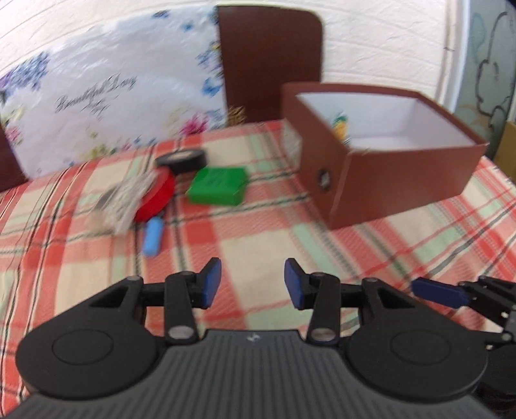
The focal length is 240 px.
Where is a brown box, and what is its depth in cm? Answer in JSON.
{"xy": [403, 180], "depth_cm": 20.6}
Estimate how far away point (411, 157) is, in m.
0.18
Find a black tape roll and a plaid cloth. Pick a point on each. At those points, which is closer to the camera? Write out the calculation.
Black tape roll: pixel (182, 160), depth ~ 28.5 cm
Plaid cloth: pixel (258, 232), depth ~ 24.1 cm
Comparison: 24.1 < 28.5
Closer: plaid cloth
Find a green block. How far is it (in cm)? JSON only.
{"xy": [219, 187], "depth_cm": 26.5}
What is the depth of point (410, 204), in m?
0.24
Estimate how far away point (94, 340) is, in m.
0.05
